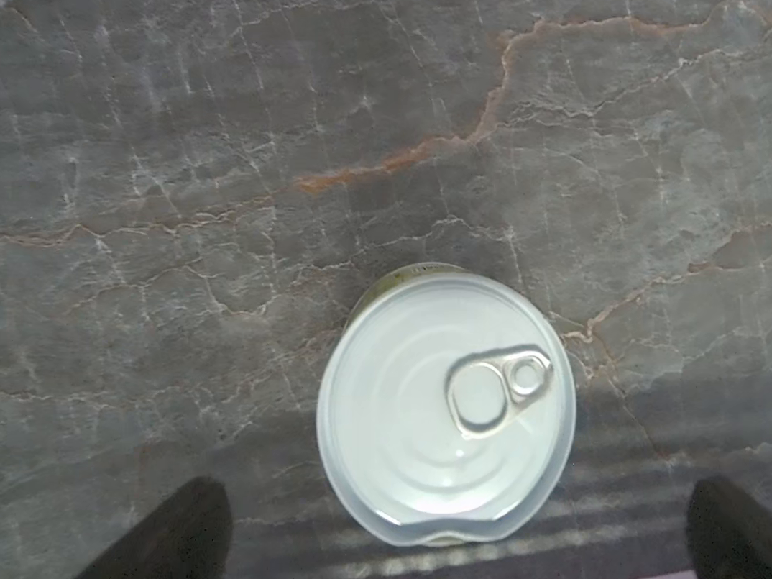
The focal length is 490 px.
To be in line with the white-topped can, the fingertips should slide 1 mm left.
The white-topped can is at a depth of 140 mm.
